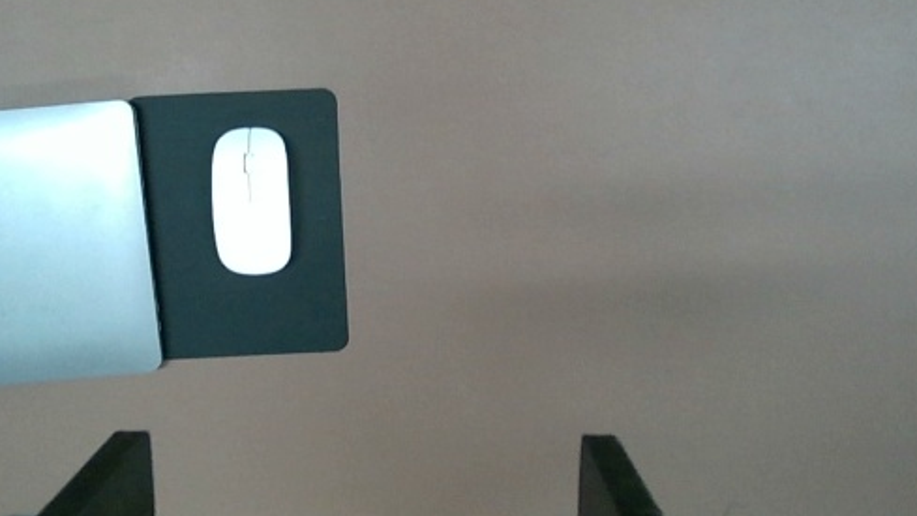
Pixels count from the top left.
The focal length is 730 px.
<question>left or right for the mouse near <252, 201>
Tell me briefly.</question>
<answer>Horizontally, the mouse near <252, 201> is offset from the gripper to the left.</answer>
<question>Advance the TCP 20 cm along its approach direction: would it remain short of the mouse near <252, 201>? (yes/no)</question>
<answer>yes</answer>
